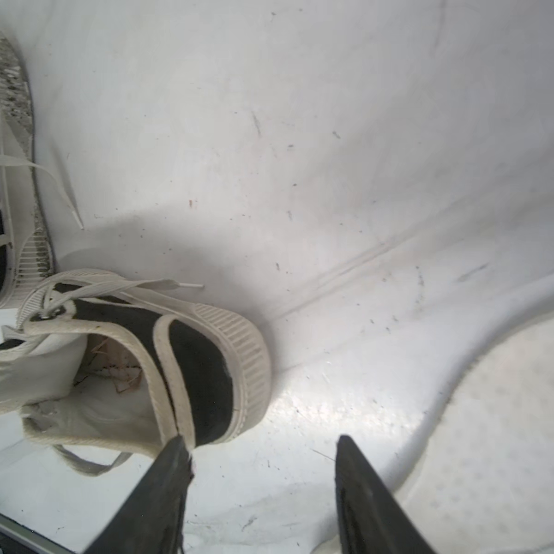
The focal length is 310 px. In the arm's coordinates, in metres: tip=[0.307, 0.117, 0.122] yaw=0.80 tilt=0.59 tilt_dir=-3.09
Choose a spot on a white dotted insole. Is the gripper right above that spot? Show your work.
White dotted insole: at (548, 439)
Going straight down, the gripper lands at: (339, 352)
Error right in the picture ≈ 0.101 m
Error up in the picture ≈ -0.026 m
Picture right, in the arm's axes = (cos(yaw), sin(yaw)) = (cos(0.80), sin(0.80)) = (0.697, 0.717)
Picture up, in the arm's axes = (-sin(yaw), cos(yaw)) = (-0.717, 0.697)
Move = error right × picture right + error up × picture up = 0.101 × (0.697, 0.717) + (-0.026) × (-0.717, 0.697) = (0.089, 0.054) m
Goal = tip + move = (0.307, 0.117) + (0.089, 0.054) = (0.396, 0.171) m
Distance to move = √(0.089² + 0.054²) = 0.104 m
Lined up (within 0.02 m)? 0.104 ≥ 0.02, so no
